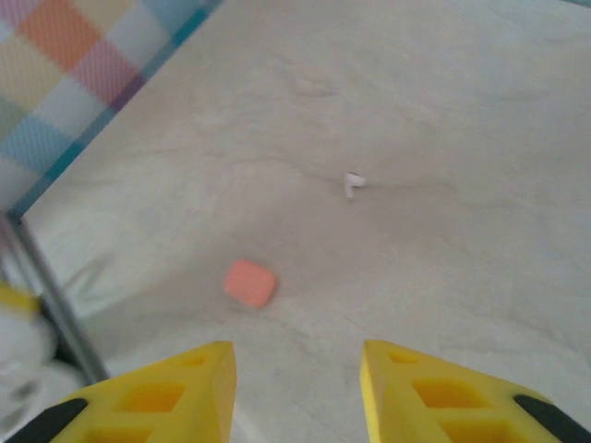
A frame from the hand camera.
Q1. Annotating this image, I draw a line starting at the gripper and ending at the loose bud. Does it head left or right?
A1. Right.

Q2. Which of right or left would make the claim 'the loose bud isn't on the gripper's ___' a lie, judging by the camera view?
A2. Right.

